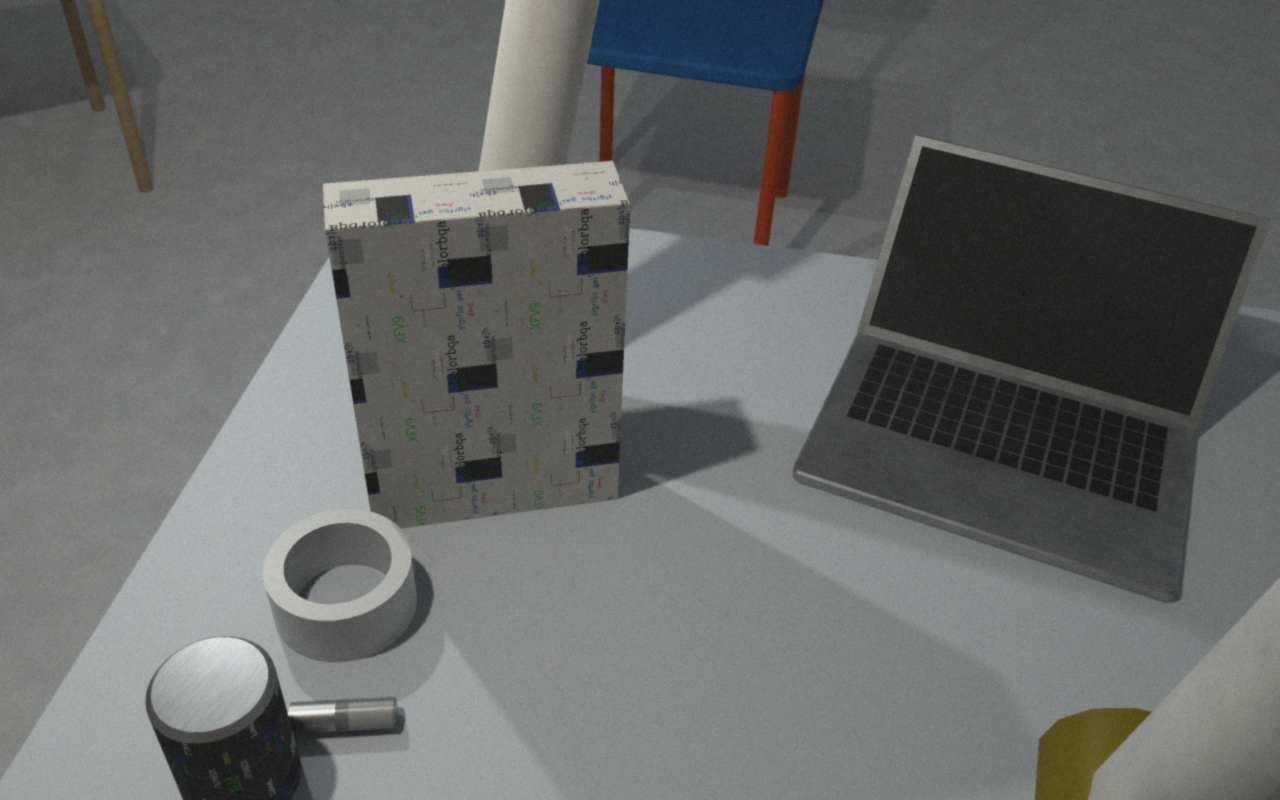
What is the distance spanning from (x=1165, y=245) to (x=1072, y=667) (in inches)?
15.83

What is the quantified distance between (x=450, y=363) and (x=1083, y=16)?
2.933 m

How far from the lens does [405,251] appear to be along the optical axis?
0.765m

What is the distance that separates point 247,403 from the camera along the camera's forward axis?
1.035m

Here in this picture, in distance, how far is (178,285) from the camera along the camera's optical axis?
2162 millimetres

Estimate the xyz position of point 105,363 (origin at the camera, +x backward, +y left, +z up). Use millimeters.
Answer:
(-1993, 903, 62)

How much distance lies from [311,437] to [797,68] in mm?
1190

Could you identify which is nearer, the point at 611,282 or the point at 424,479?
the point at 611,282

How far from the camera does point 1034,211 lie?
1068 millimetres

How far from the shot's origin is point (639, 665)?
2.782 feet

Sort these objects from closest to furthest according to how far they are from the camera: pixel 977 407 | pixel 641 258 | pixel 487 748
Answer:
pixel 487 748
pixel 977 407
pixel 641 258

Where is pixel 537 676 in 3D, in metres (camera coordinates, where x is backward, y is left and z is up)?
(-0.837, 0.073, -0.196)

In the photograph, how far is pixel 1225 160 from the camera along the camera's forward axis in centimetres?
267.2

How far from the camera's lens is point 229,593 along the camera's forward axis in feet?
2.887

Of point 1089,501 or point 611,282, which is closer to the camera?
point 611,282

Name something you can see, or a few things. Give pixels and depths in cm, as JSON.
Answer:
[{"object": "laptop", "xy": [1037, 362], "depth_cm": 108.0}, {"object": "box", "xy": [483, 336], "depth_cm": 82.5}]

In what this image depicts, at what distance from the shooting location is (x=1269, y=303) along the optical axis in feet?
7.436

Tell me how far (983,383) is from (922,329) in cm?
7.7
